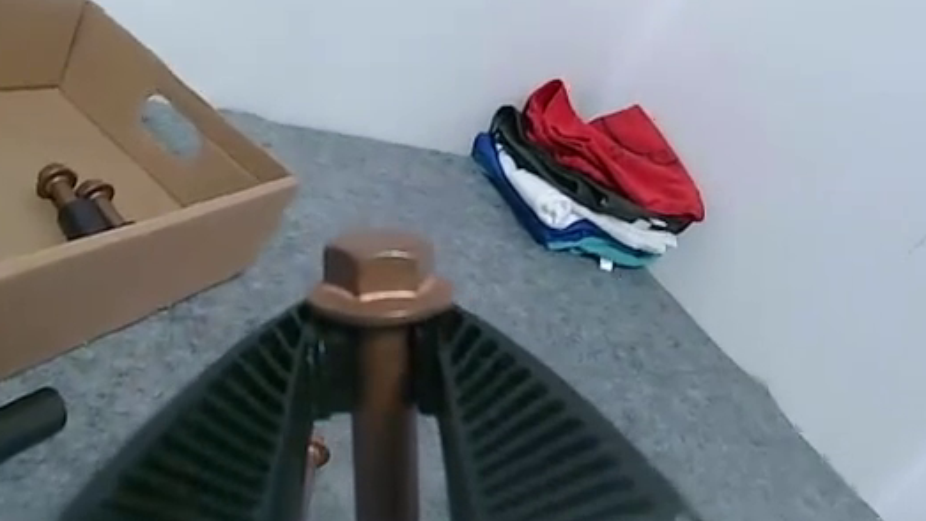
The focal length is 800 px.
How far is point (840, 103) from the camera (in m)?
0.684
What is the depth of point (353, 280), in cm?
11.7
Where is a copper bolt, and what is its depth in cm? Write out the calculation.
Location: (55, 178)
Edges: (39, 172), (75, 194)
Apparent size = √((75 − 39)² + (194 − 172)²) = 42 px
Real size ≈ 2.1 cm
Depth = focal length × real size ÷ apparent size = 800 × 2.1 ÷ 42 = 40.0 cm
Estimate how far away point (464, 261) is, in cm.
61.4
